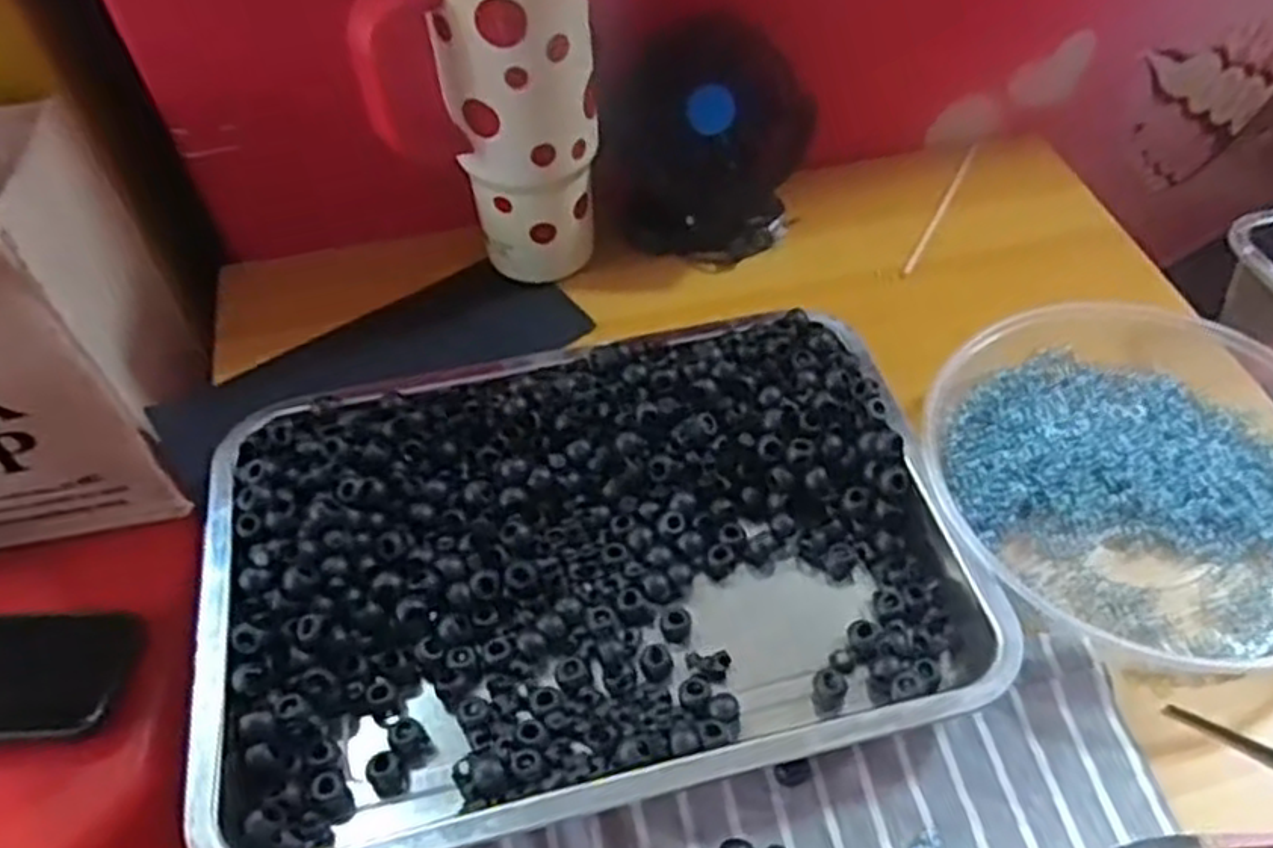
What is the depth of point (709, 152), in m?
0.573
